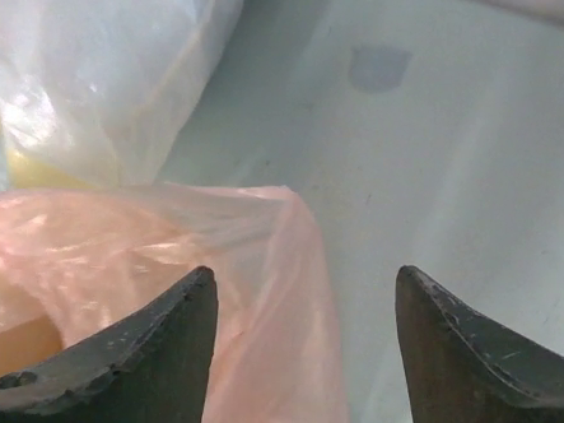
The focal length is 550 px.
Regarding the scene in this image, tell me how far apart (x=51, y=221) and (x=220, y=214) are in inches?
3.24

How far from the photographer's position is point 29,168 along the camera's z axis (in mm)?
358

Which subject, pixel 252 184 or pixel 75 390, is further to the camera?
pixel 252 184

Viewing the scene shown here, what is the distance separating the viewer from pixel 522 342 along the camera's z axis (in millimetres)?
90

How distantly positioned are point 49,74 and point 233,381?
9.79 inches

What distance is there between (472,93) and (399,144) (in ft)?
0.277

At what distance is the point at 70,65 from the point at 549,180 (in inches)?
14.97

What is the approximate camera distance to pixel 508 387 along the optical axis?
0.068 meters

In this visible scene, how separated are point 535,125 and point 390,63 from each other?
0.489 ft

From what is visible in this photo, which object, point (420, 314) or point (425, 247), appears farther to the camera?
point (425, 247)

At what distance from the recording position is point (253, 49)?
0.579 metres

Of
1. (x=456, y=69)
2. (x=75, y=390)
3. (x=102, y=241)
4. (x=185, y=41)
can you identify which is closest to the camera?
(x=75, y=390)

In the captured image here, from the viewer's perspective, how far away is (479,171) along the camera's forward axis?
470mm

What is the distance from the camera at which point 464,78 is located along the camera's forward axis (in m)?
0.508

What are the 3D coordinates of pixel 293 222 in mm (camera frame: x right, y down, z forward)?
(5, 5, 229)

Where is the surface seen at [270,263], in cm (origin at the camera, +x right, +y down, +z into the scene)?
(-0.4, 2.1, 22.3)

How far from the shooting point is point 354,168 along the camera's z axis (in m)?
0.501

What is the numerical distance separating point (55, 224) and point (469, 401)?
221 mm

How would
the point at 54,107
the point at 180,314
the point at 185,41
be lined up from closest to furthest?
1. the point at 180,314
2. the point at 54,107
3. the point at 185,41

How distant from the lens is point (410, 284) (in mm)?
127

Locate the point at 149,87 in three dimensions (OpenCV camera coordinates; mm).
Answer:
(-96, -91, 405)

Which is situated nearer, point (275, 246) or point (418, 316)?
point (418, 316)

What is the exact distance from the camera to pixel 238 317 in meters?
0.216
